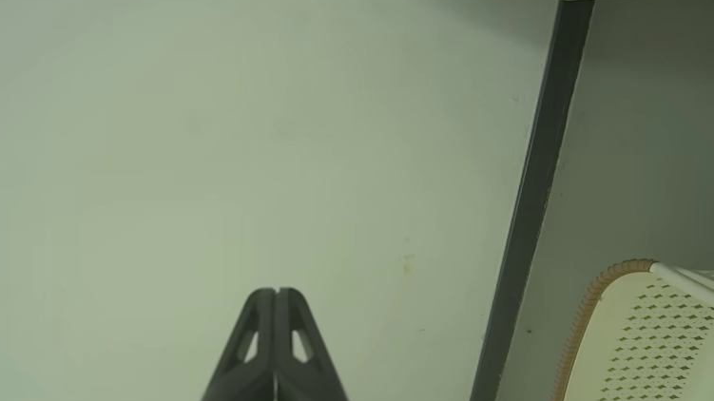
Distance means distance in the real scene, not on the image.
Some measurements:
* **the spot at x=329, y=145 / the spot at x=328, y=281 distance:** 20 cm
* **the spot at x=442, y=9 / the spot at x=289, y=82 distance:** 20 cm
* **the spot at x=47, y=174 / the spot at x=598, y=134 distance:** 70 cm
